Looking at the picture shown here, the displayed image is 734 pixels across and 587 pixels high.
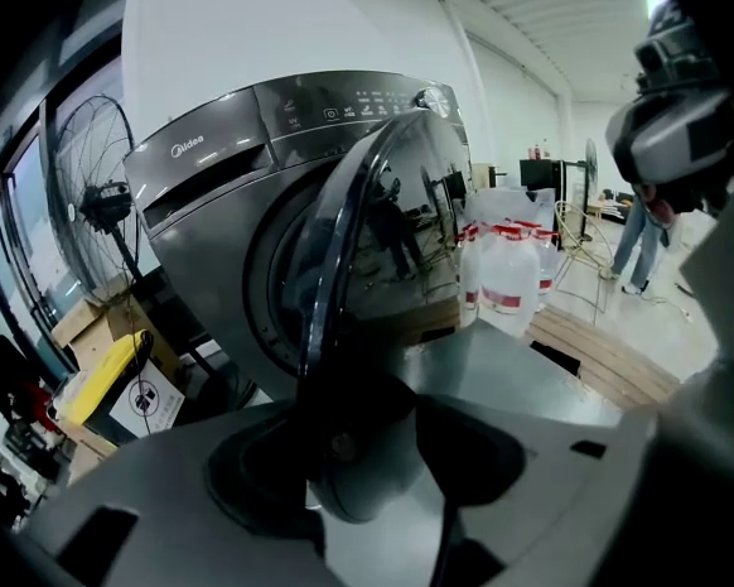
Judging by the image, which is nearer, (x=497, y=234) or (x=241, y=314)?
(x=241, y=314)

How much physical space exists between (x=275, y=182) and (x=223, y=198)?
0.230ft

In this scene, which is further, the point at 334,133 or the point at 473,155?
the point at 473,155

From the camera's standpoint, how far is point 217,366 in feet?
3.27

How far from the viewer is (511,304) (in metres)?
0.72

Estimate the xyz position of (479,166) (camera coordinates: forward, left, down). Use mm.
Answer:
(1242, -896, -1028)

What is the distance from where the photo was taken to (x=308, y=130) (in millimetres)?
203

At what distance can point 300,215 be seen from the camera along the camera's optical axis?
0.25m

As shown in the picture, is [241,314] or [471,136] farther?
[471,136]

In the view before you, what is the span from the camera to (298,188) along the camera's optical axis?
9.11 inches

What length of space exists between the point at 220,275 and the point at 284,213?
12.6 cm

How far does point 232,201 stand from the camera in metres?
0.20

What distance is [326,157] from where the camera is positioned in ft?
0.74

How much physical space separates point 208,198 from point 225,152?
6.3 centimetres

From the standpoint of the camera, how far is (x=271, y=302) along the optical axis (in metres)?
0.29

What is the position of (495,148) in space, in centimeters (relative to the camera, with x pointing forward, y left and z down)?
(128.0, -113.0, -130.4)
